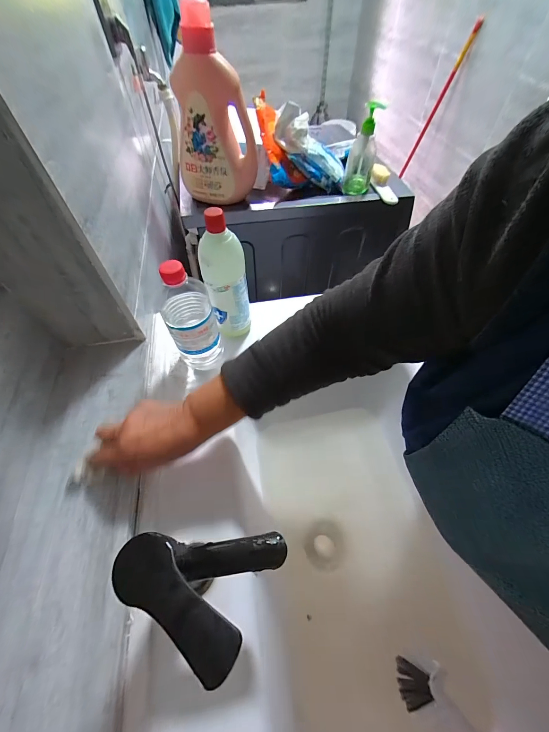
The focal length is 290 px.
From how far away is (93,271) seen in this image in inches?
14.09

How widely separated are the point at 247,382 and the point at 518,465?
22.8 cm

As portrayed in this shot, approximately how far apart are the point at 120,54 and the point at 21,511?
0.812 m

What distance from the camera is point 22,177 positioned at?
0.883 ft

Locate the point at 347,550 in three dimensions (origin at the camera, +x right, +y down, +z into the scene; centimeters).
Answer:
(11.0, 28.1, 43.6)

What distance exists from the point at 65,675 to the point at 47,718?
0.025 meters

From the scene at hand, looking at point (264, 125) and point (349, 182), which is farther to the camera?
point (349, 182)

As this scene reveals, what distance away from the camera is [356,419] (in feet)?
1.704

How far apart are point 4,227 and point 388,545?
626 mm

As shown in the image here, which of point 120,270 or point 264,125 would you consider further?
point 264,125

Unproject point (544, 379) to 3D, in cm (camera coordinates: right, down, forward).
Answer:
(13.8, 0.7, 14.7)

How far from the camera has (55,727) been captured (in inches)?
9.16

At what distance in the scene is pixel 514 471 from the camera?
0.170 meters

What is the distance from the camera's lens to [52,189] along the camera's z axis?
11.07 inches

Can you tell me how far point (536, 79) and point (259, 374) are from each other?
1723 millimetres

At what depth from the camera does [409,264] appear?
0.224 meters

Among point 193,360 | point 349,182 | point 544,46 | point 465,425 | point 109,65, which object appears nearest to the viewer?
point 465,425

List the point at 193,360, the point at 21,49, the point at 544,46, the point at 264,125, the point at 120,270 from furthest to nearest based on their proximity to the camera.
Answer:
the point at 544,46 > the point at 264,125 > the point at 193,360 > the point at 120,270 > the point at 21,49

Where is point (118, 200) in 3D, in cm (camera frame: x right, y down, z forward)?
(-23.8, -25.2, 43.8)

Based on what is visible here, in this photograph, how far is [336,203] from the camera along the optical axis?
0.694 m

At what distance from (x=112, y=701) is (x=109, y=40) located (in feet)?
3.094

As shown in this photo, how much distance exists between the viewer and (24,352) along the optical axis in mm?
373

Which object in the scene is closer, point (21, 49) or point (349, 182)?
point (21, 49)
